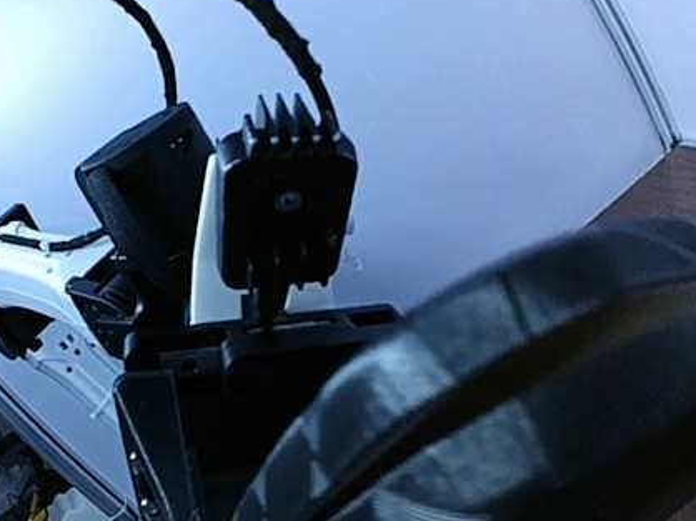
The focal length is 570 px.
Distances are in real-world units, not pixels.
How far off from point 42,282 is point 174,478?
0.857ft

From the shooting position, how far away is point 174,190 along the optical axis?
226 millimetres

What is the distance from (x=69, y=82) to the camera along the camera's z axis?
1.977 feet

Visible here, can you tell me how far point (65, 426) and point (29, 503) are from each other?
0.601 m

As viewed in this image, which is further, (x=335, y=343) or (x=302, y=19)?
(x=302, y=19)

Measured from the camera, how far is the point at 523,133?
0.741 m

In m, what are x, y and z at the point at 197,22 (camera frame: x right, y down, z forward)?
(-0.174, -0.284, 0.614)

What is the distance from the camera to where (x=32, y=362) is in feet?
1.530

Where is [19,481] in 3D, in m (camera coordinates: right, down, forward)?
(-0.794, 0.534, 1.134)

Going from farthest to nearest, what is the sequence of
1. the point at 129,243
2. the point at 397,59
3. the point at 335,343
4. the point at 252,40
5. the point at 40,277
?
the point at 397,59 → the point at 252,40 → the point at 40,277 → the point at 129,243 → the point at 335,343

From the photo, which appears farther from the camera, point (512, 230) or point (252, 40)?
point (512, 230)

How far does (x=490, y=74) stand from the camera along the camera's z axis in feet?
2.335

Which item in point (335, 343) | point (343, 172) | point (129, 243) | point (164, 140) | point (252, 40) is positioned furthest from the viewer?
point (252, 40)

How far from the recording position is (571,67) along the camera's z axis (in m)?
0.734

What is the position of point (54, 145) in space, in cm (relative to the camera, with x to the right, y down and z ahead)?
(-35.5, -14.5, 61.6)

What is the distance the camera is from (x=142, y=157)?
0.714ft

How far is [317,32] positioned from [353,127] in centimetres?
12.7

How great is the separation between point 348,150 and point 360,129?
1.853ft

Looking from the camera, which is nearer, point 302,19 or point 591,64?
point 302,19

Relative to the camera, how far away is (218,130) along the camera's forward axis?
652 mm

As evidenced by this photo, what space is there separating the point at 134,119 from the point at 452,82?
0.402 meters

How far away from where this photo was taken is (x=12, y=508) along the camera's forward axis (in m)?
1.100

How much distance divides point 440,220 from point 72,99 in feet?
1.618
